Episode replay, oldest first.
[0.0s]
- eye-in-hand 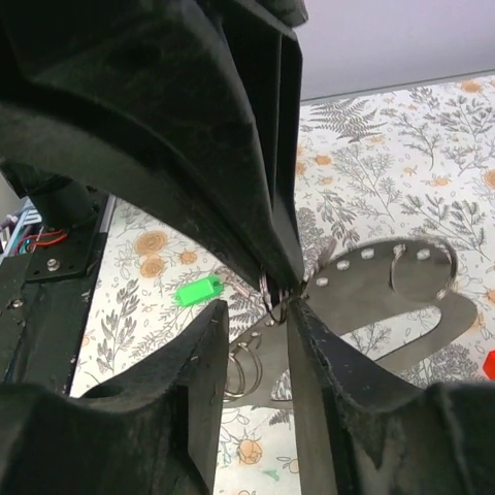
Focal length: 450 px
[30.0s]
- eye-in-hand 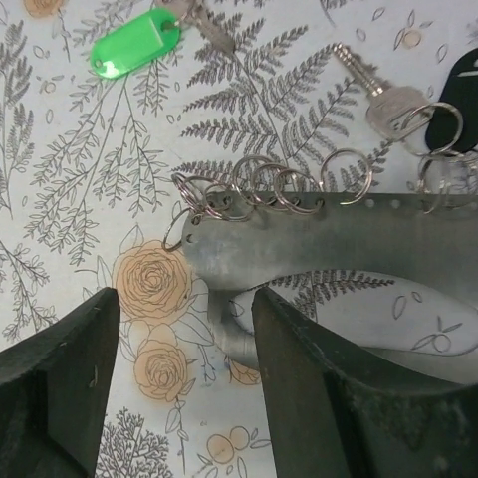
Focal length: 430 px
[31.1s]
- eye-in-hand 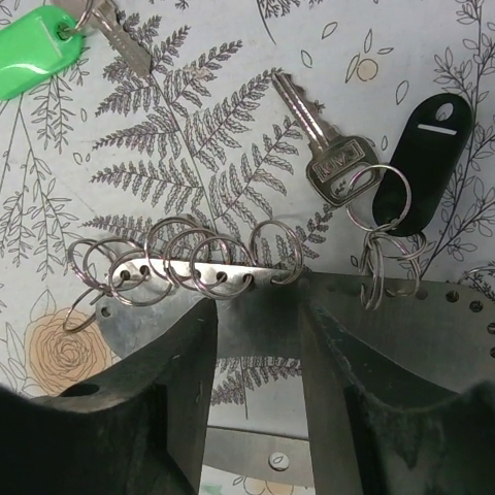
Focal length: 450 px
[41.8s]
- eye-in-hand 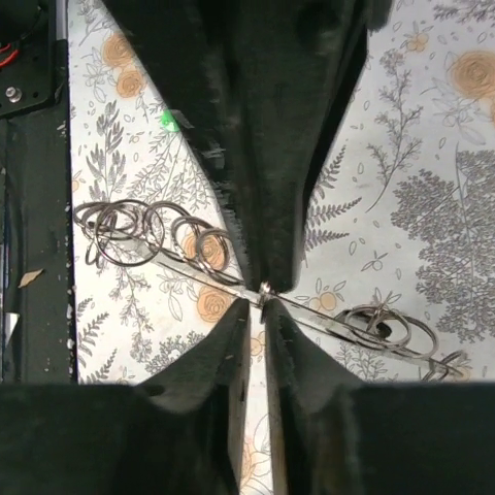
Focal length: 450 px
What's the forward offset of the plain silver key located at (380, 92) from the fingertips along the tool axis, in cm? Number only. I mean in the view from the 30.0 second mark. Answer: 9.2
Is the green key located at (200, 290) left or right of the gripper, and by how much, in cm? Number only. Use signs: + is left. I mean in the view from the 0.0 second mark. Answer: +5.7
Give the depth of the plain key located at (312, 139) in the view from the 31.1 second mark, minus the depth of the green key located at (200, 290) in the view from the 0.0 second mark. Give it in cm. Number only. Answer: -28.6
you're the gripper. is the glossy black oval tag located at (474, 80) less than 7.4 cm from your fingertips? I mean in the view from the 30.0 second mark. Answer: no
